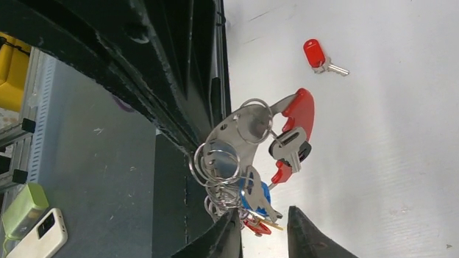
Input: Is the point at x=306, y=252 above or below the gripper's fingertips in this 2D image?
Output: In the 2D image, the point at x=306, y=252 is below the gripper's fingertips.
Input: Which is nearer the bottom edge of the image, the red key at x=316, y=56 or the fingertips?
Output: The fingertips are closer to the bottom edge than the red key at x=316, y=56.
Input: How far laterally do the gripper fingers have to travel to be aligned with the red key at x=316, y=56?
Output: About 70 millimeters to the right, I think.
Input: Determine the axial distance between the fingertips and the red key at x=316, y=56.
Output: Around 317 millimeters forward.
